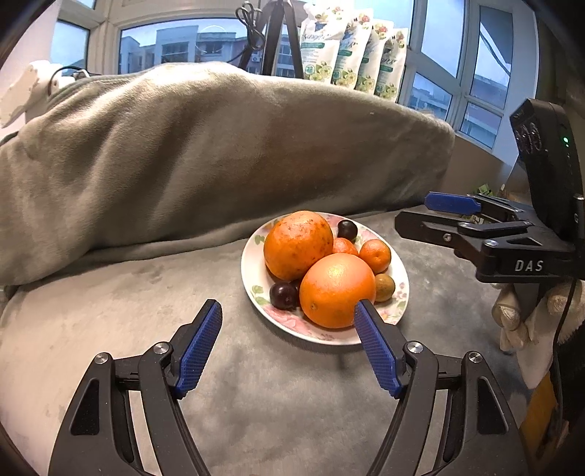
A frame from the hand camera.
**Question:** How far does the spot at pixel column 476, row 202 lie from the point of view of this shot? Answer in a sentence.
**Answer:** As far as I can tell, the spot at pixel column 476, row 202 is 6.0 in from the camera.

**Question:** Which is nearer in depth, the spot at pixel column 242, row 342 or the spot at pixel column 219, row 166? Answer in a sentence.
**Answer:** Of the spot at pixel column 242, row 342 and the spot at pixel column 219, row 166, the shallower in depth is the spot at pixel column 242, row 342.

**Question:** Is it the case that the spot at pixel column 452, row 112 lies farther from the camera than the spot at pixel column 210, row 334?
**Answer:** yes

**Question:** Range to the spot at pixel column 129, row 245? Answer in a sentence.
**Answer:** The depth of the spot at pixel column 129, row 245 is 9.1 in.

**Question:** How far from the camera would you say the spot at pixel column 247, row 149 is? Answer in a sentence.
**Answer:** The photo places the spot at pixel column 247, row 149 at a depth of 8.4 in.

